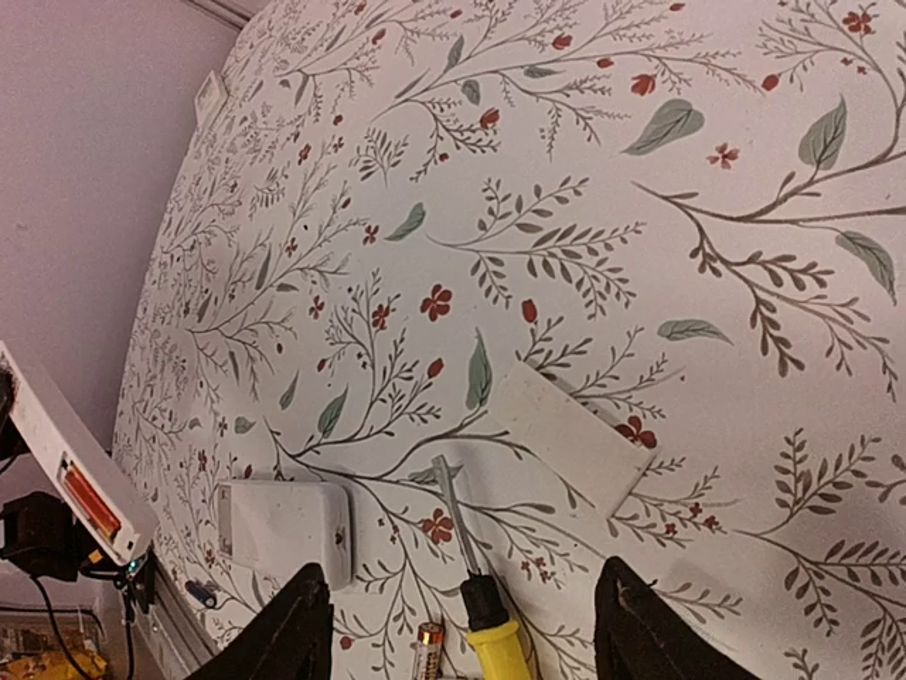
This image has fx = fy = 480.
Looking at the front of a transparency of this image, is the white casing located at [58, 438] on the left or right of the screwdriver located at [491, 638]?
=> Left.
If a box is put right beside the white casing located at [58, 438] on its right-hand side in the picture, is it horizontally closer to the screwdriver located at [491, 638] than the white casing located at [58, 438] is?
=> Yes.
